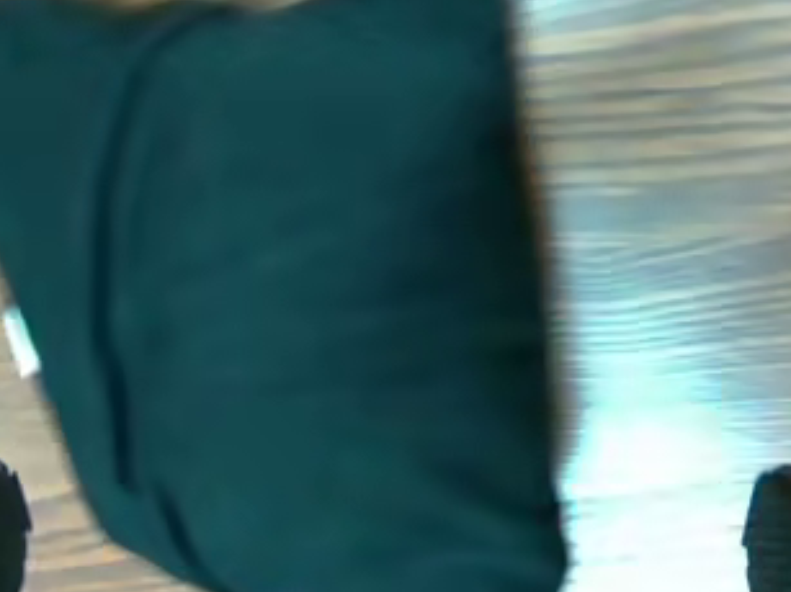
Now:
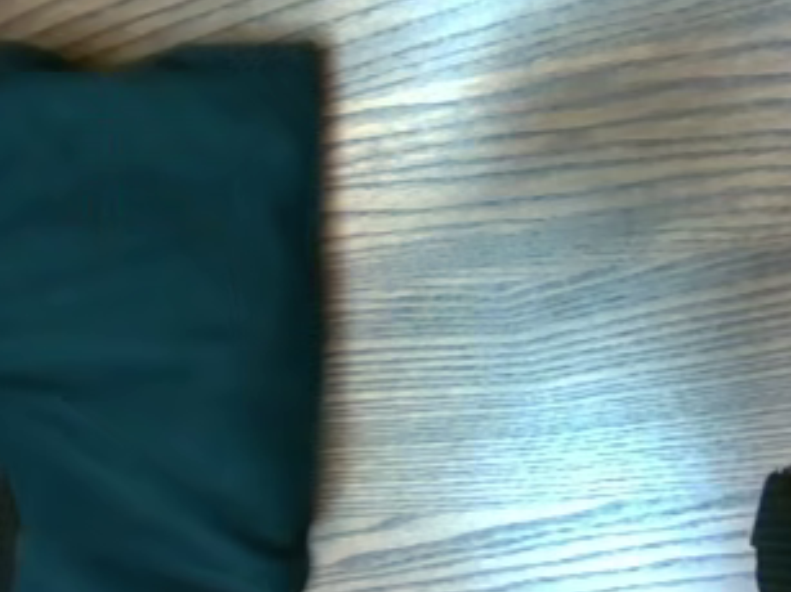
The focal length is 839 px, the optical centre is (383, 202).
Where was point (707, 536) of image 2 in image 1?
out of view
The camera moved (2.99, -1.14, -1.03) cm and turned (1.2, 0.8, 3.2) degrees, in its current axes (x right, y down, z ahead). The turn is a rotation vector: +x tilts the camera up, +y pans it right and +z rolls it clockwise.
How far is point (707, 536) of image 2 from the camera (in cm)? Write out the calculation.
Same point in image 1: out of view, so can't triangulate
Estimated depth ≈ 30.1 cm
